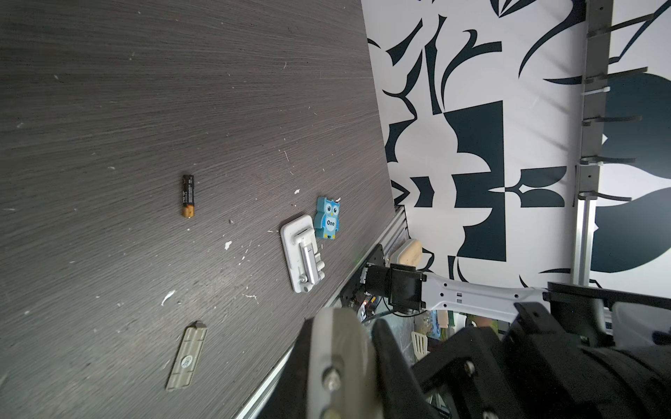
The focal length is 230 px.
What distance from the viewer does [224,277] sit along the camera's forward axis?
0.291m

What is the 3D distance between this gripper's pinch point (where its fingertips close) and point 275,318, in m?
0.303

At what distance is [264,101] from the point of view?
343 mm

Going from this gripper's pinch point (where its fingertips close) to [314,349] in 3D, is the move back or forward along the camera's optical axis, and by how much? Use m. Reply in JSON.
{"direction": "back", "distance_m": 0.028}

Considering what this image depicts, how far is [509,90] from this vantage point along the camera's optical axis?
55.0cm

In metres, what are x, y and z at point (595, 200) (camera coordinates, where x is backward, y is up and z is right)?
(-0.523, -0.001, 0.561)

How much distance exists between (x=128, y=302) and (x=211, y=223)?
9.8 cm

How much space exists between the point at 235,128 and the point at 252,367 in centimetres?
30.4

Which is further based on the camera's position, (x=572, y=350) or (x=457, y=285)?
(x=457, y=285)

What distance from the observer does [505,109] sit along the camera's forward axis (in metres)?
0.565

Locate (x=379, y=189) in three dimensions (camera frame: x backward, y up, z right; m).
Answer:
(-0.655, 0.028, 0.098)

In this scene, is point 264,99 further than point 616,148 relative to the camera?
No

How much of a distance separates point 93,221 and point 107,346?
4.06 inches

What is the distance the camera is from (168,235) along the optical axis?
0.244 meters

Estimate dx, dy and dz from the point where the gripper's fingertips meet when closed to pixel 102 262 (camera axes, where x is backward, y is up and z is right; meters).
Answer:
(-0.109, 0.000, -0.209)

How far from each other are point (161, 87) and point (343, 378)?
30.0cm

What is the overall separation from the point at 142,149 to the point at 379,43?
0.638m

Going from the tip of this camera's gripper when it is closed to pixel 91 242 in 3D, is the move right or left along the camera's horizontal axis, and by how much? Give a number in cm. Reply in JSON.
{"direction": "left", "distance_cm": 21.3}

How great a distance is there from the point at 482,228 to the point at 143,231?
762 millimetres

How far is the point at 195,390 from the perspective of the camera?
263 mm

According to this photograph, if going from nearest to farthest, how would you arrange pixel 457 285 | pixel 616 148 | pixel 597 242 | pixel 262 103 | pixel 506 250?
pixel 262 103
pixel 457 285
pixel 616 148
pixel 597 242
pixel 506 250

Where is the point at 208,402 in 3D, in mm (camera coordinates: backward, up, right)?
(-274, -221, -159)

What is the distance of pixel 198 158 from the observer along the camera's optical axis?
0.268 metres

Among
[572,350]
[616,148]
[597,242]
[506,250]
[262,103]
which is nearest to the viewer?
[572,350]

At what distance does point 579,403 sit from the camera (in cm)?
9.1

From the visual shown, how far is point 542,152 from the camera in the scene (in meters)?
0.558

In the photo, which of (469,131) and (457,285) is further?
(469,131)
